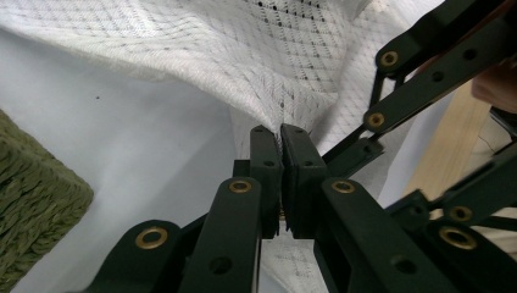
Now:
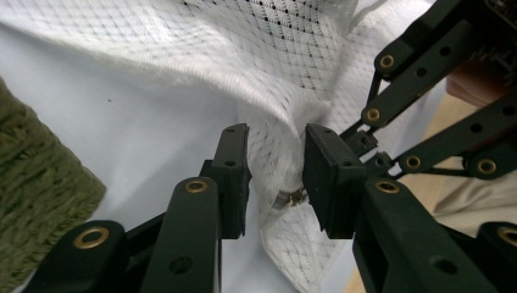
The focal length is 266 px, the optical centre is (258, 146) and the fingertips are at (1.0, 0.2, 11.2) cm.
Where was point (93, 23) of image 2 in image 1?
[73, 17]
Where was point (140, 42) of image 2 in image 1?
[121, 36]
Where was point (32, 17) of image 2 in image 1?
[9, 11]
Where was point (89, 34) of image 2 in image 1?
[68, 29]
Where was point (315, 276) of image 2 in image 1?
[315, 284]
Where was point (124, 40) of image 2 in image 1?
[105, 35]
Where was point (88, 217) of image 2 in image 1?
[76, 223]
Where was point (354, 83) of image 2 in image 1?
[362, 73]
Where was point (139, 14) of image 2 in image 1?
[123, 6]
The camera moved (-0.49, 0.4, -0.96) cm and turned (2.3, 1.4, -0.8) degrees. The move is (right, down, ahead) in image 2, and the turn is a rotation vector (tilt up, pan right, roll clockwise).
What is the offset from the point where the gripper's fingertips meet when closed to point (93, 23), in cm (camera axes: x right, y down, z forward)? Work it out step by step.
In image 1: (73, 17)
Lens distortion: small
Without the rotation = (73, 17) rotated by (-2.3, -1.4, 0.8) degrees = (69, 25)
Disparity in x = 69 - 93 = -24 px
Pixels from centre = 69 - 258 = -189 px
Depth = (focal length × move right - pixels from centre × move ahead) / disparity = (266 × (-0.49) - (-189) × (-0.96)) / (-24) = (-130.34 - 181.44) / (-24) = -311.78 / (-24) = 13.0 cm
Right of the camera ≈ -8.2 cm
Down from the camera ≈ -6.1 cm
From the fingertips = (right, down, depth) - fingertips = (-8.2, -6.1, 13.0) - (1.0, 0.2, 11.2) = (-9.2, -6.3, 1.8) cm
Between the fingers? no
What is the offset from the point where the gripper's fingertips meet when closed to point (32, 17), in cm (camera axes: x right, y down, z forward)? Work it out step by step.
In image 1: (9, 11)
Lens distortion: small
Without the rotation = (9, 11) rotated by (-2.3, -1.4, 0.8) degrees = (4, 18)
Disparity in x = 4 - 32 = -28 px
Pixels from centre = 4 - 258 = -254 px
Depth = (focal length × move right - pixels from centre × move ahead) / disparity = (266 × (-0.49) - (-254) × (-0.96)) / (-28) = (-130.34 - 243.84) / (-28) = -374.18 / (-28) = 13.4 cm
Right of the camera ≈ -11.5 cm
Down from the camera ≈ -6.6 cm
From the fingertips = (right, down, depth) - fingertips = (-11.5, -6.6, 13.4) - (1.0, 0.2, 11.2) = (-12.5, -6.8, 2.2) cm
Between the fingers? no
